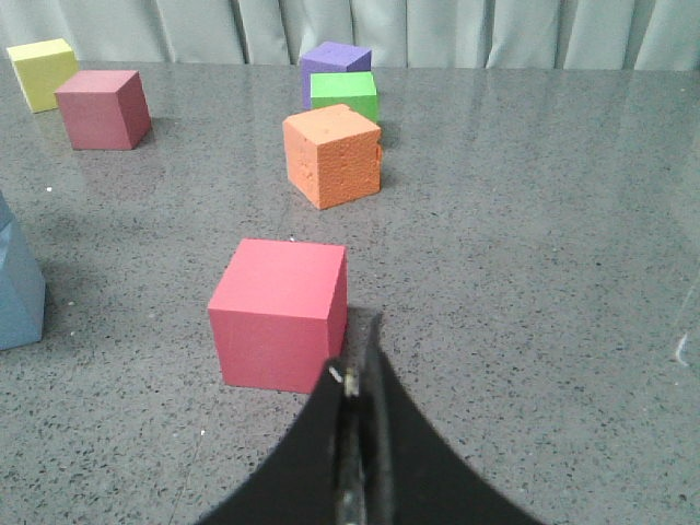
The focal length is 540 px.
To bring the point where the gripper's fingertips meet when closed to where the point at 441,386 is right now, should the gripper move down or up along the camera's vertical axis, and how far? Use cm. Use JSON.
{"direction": "down", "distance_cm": 4.4}

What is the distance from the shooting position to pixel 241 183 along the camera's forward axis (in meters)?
0.487

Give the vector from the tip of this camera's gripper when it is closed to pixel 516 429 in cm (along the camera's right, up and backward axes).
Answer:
(8.5, -6.0, -16.3)

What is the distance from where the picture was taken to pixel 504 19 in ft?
2.215

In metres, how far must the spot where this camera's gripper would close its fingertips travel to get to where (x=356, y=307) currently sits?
0.238

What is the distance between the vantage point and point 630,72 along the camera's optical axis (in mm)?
688

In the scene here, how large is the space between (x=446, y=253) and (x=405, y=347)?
0.100 m

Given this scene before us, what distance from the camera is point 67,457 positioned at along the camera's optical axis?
0.893 ft

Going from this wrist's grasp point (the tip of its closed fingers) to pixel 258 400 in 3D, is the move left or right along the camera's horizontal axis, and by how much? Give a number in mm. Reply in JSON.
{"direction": "left", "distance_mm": 51}

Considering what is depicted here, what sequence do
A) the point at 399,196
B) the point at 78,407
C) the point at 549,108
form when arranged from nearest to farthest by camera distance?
1. the point at 78,407
2. the point at 399,196
3. the point at 549,108

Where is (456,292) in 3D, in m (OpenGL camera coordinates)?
(0.074, -0.029, -0.363)

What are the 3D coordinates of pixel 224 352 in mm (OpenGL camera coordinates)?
(-65, -55, -289)

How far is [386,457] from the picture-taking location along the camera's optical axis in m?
0.076

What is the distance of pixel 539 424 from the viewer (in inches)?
11.06

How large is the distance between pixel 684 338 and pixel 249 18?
61.6 centimetres

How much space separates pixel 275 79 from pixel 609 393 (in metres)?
0.554

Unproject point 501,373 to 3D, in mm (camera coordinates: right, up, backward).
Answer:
(88, -70, -308)

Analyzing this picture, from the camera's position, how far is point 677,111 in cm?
59.3

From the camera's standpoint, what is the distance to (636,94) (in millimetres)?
632

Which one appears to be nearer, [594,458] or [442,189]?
[594,458]

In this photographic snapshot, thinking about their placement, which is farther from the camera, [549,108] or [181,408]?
[549,108]

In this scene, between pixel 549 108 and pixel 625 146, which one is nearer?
pixel 625 146

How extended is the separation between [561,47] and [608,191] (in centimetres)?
31.8

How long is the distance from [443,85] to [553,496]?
52.3 cm

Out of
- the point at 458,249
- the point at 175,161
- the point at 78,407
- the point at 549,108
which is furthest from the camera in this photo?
the point at 549,108

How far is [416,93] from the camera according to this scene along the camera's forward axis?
2.130 feet

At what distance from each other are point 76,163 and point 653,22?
0.677 m
